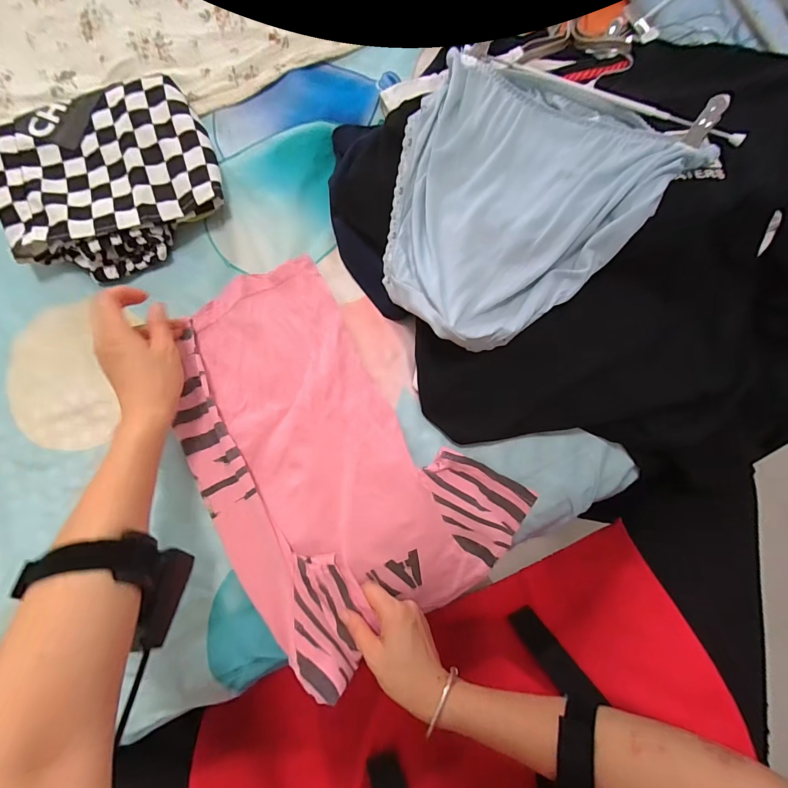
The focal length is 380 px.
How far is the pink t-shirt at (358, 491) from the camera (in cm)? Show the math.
Edges: (199, 310), (445, 605)
Real span: about 40.2 cm
Apparent span = sqrt((445 - 199)^2 + (605 - 310)^2) = 384 px
Distance = focal length * real span / apparent span = 380 * 40.2 / 384 = 39.8 cm
